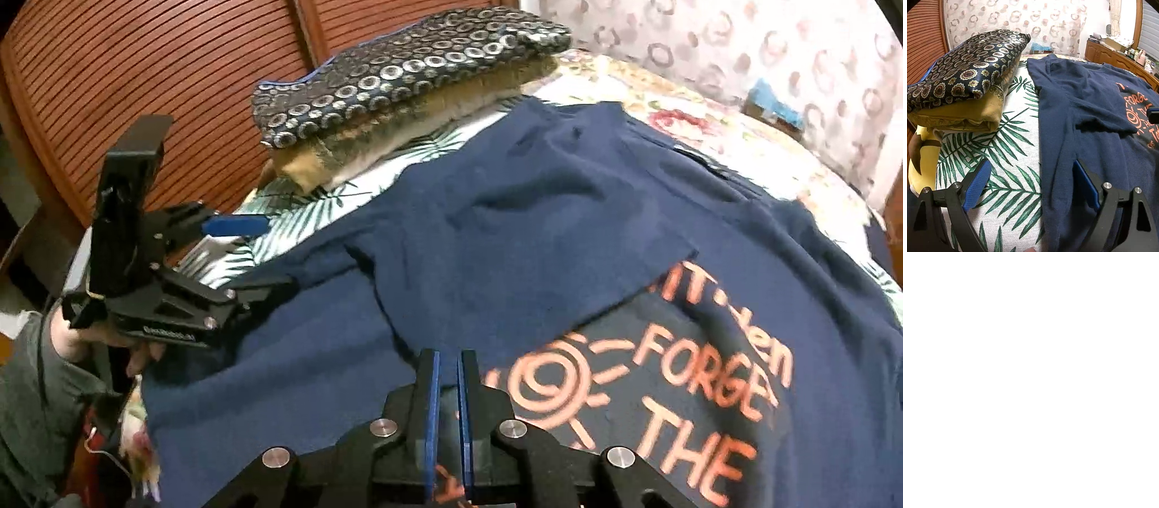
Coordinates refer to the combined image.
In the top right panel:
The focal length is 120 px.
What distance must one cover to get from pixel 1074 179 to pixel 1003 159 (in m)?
0.074

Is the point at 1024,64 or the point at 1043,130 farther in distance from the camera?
the point at 1024,64

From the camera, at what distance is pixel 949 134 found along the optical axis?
5.42 inches

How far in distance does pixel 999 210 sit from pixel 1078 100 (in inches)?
6.73

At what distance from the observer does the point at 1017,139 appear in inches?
5.36

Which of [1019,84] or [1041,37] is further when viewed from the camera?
[1041,37]

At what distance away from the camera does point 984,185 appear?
3.88 inches

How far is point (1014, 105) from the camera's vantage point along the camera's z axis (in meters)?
0.175

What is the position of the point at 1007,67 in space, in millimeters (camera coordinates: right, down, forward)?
(-30, -72, 133)

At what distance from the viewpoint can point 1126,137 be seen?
132 millimetres

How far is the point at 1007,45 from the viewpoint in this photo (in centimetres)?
14.5

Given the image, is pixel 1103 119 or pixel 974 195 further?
pixel 1103 119

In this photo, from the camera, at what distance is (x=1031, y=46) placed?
1621 mm

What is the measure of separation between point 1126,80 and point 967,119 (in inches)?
16.90

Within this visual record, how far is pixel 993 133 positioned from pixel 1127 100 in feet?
0.875

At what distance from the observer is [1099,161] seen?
0.111 metres

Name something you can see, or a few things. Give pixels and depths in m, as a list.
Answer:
- bed [1013, 139]: 0.135 m
- blue shirt [1093, 120]: 0.139 m

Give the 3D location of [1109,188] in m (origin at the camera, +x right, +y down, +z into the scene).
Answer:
(0.054, 0.043, 0.063)
